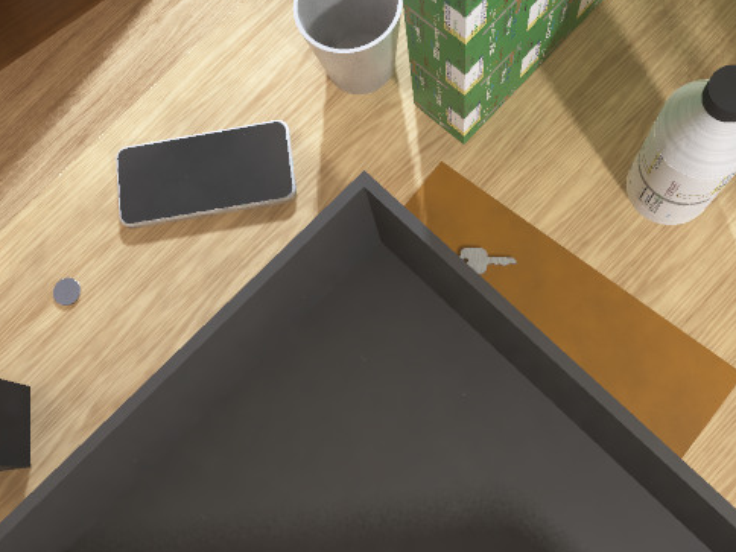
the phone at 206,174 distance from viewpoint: 64.7 centimetres
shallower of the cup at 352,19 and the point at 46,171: The cup at 352,19
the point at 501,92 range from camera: 61.7 centimetres
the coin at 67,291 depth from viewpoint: 64.1 centimetres
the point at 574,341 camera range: 59.0 centimetres
